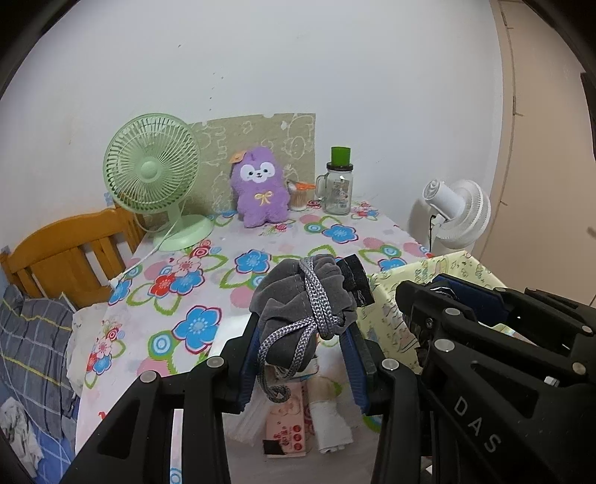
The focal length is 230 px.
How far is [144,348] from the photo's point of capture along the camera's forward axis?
0.901 feet

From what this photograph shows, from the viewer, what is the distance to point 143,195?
0.373m

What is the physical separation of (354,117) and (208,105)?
1.469ft

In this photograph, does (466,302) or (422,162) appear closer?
(466,302)

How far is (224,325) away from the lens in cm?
26.9

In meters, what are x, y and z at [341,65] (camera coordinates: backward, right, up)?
(-0.505, 0.125, 0.596)

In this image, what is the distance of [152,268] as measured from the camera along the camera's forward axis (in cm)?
43.9

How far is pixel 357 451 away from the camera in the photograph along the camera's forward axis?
17.5 cm

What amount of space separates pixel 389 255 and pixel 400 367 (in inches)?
16.90

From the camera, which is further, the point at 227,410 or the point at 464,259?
the point at 464,259

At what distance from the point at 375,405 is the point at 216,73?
72.0 cm

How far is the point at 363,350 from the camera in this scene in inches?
3.38

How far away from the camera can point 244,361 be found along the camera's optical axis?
77mm

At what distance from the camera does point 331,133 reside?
0.635 meters

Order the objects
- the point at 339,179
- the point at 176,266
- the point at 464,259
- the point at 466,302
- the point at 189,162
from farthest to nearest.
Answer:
the point at 339,179, the point at 176,266, the point at 189,162, the point at 464,259, the point at 466,302

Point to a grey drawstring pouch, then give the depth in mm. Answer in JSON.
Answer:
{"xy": [306, 298], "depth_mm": 102}

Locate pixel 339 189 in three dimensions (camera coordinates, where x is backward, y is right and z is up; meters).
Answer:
(-0.595, 0.104, 0.191)

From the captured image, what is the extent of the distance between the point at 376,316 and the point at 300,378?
119 mm
